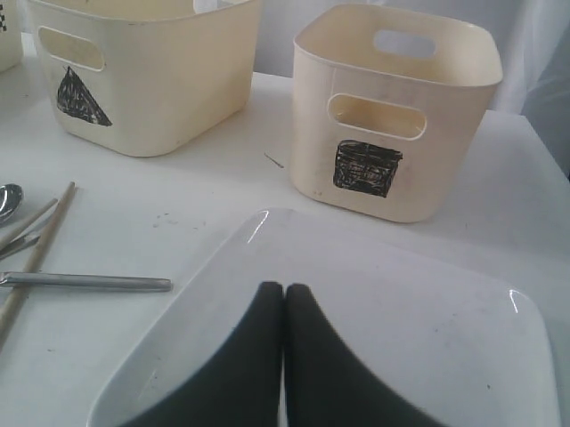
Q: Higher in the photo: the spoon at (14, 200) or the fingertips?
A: The spoon at (14, 200)
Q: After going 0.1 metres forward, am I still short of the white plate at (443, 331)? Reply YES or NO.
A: YES
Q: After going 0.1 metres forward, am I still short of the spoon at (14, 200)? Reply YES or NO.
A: YES
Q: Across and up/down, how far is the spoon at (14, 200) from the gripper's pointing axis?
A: Left by 22.8 centimetres / down by 6.5 centimetres
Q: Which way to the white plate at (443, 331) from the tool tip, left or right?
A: Right
